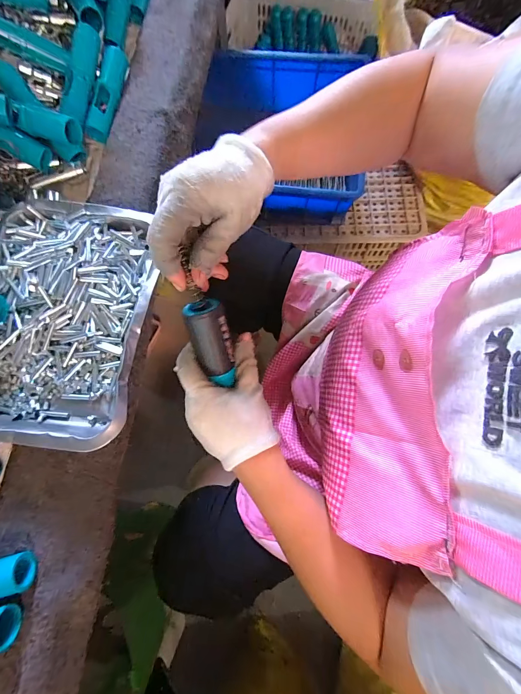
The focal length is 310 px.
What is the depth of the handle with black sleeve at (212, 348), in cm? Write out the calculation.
Endpoints: (202, 297), (228, 388)
Physical span ≈ 8.2 cm
Apparent span = sqrt((228 - 202)^2 + (388 - 297)^2) = 95 px
Depth = focal length * physical span / apparent span = 310 * 8.2 / 95 = 26.8 cm
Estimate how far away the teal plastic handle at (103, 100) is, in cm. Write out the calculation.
Endpoints: (119, 48), (95, 141)
Physical span ≈ 13.1 cm
Apparent span = sqrt((119 - 95)^2 + (141 - 48)^2) = 96 px
Depth = focal length * physical span / apparent span = 310 * 13.1 / 96 = 42.3 cm
